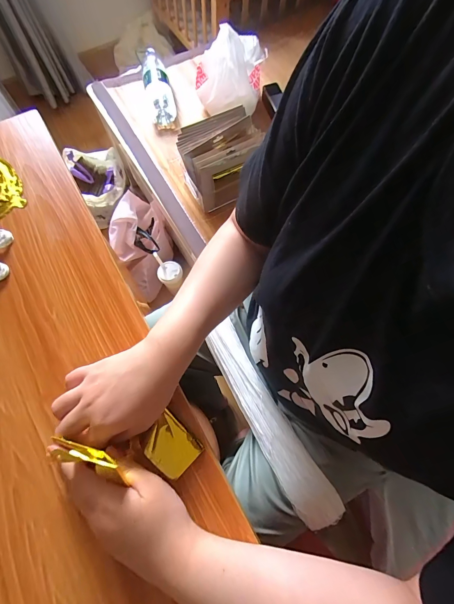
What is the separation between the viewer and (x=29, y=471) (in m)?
0.322

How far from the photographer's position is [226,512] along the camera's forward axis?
1.021 ft

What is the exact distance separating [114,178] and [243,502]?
1.115 metres

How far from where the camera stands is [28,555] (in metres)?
0.299

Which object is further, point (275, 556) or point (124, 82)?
point (124, 82)

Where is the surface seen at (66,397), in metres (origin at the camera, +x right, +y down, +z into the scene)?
(-0.162, 0.097, 0.297)

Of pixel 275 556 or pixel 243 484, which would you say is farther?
pixel 243 484

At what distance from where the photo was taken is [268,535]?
49.0cm

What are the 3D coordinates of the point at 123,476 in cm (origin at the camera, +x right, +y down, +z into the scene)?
(-10.0, 16.8, 28.4)

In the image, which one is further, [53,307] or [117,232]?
[117,232]

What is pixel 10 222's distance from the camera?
1.449 feet

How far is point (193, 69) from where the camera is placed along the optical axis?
97.4 cm

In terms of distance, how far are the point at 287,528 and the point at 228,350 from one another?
0.308 meters

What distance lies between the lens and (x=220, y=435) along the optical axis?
1.017 metres

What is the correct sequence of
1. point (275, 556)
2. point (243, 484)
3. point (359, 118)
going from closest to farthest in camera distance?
point (359, 118)
point (275, 556)
point (243, 484)

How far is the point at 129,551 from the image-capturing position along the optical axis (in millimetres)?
265

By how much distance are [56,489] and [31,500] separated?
2.5 centimetres

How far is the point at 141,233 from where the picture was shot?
3.497ft

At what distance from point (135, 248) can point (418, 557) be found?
42.08 inches

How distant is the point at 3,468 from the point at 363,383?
0.388 meters

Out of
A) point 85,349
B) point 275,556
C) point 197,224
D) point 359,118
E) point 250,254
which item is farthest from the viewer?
point 197,224

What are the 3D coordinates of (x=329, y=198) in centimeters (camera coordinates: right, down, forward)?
(8.0, -8.1, 23.0)

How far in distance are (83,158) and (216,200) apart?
28.03 inches
